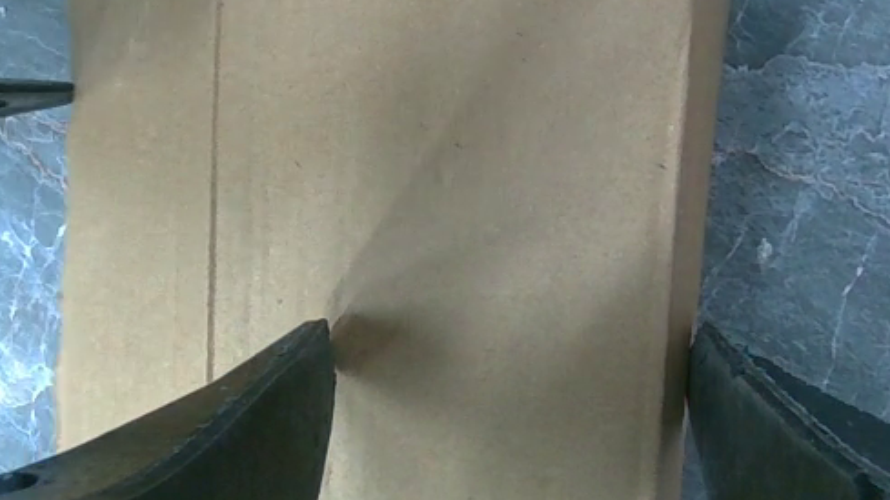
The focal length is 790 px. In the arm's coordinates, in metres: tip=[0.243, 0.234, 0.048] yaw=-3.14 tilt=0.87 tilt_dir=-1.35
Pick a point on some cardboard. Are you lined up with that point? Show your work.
Cardboard: pixel (390, 137)
Spot straight below the gripper: (510, 336)
Gap right in the image ≈ -0.020 m
Gap up in the image ≈ 0.037 m
Image right, in the arm's axes = (cos(yaw), sin(yaw)) = (cos(-3.14), sin(-3.14)) = (-1.000, -0.002)
Image up, in the arm's axes = (-sin(yaw), cos(yaw)) = (0.002, -1.000)
Move = gap right × image right + gap up × image up = -0.020 × (-1.000, -0.002) + 0.037 × (0.002, -1.000) = (0.020, -0.037) m
Goal = tip + move = (0.243, 0.234) + (0.020, -0.037) = (0.263, 0.197) m
Distance to move = √(0.020² + (-0.037)²) = 0.042 m
Lined up (within 0.02 m)? 0.042 ≥ 0.02, so no
